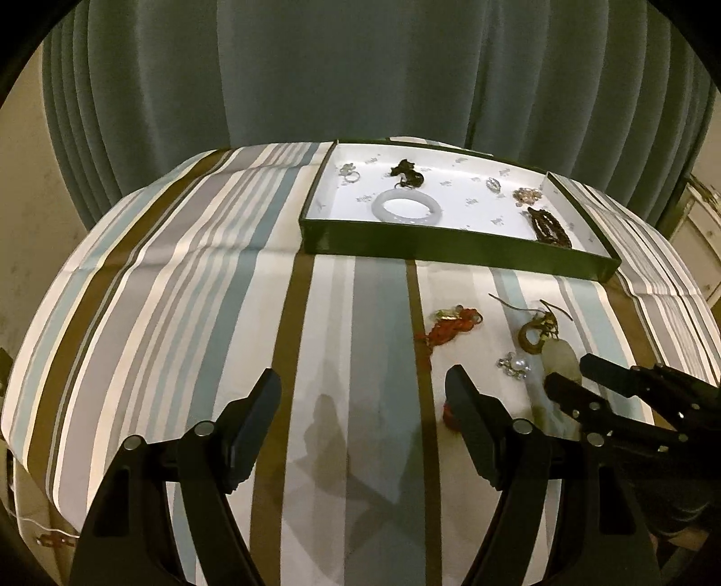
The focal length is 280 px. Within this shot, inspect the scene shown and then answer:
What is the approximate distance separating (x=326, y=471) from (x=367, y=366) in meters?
0.068

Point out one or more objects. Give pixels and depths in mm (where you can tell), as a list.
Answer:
- grey-green curtain (361,68): 488 mm
- white cabinet (699,235)
- striped cloth (180,293): 197 mm

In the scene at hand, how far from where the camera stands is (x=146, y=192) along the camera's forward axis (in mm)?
332

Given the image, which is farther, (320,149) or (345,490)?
(320,149)

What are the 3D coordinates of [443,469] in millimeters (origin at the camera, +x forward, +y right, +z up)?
(125, 43, -90)

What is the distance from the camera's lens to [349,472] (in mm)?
125

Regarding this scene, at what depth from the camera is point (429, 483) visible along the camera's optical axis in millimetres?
120

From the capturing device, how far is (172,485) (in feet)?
0.345

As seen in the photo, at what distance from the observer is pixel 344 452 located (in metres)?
0.132

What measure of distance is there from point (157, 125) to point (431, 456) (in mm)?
943

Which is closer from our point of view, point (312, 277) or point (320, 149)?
point (312, 277)

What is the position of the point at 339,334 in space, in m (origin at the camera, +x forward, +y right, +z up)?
(0.179, -0.015, -0.021)

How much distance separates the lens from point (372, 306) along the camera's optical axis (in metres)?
0.194

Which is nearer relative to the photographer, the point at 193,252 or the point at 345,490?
the point at 345,490

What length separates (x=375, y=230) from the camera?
0.671 ft

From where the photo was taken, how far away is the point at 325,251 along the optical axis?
0.223 metres

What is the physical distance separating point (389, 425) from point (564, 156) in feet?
3.239

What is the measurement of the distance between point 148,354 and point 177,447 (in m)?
0.147
